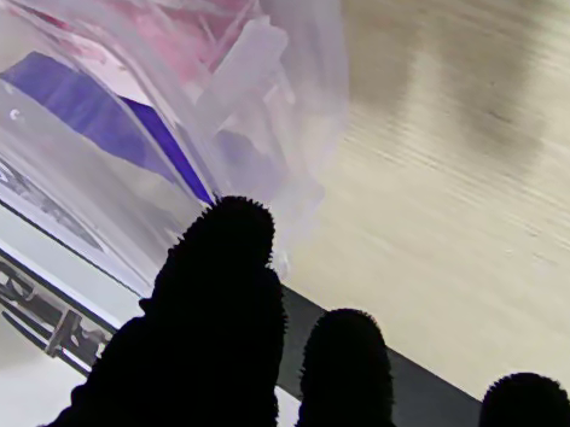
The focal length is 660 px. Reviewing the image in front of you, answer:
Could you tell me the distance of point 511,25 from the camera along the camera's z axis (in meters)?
0.156

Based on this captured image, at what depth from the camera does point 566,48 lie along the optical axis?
154 millimetres

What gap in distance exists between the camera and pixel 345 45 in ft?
0.626

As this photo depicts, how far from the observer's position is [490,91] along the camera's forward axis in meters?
0.177

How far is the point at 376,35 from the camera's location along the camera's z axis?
18.1 centimetres

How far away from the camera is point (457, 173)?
0.218m

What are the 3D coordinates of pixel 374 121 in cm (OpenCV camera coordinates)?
(2.6, -2.9, 21.6)

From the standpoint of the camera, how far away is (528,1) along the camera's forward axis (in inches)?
5.82

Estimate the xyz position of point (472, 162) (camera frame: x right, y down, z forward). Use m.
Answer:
(0.051, -0.015, 0.209)

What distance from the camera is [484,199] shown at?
0.727ft

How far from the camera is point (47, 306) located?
1.689 ft

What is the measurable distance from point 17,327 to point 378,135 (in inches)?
15.39

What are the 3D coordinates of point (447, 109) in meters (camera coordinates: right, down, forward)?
(0.041, -0.028, 0.193)
